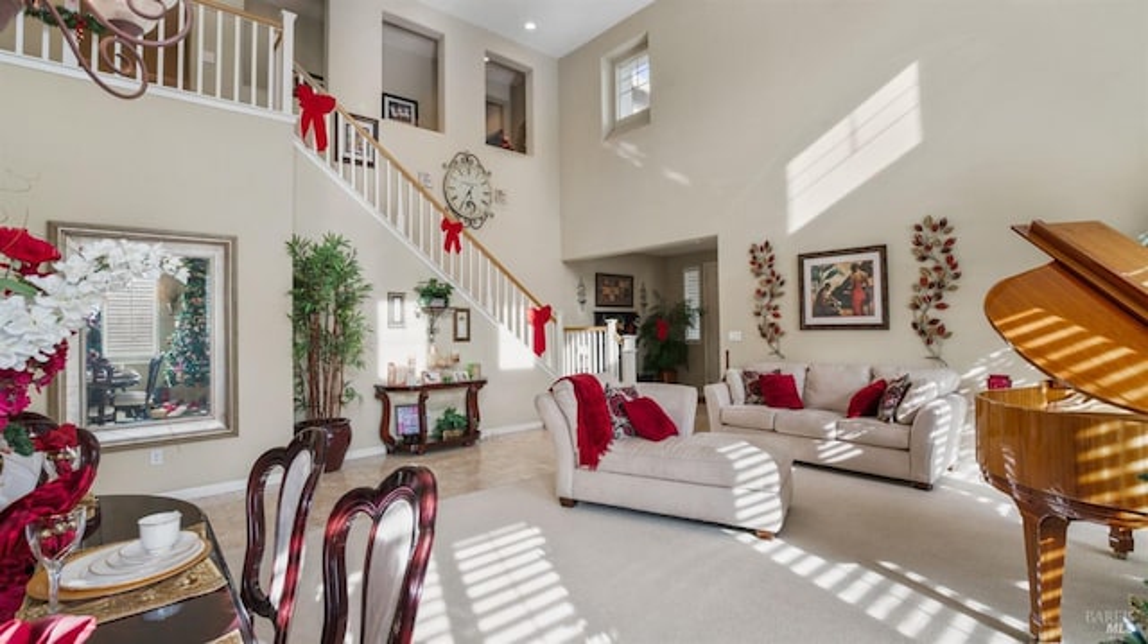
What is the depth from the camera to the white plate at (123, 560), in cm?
131.1
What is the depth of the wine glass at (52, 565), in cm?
111.4
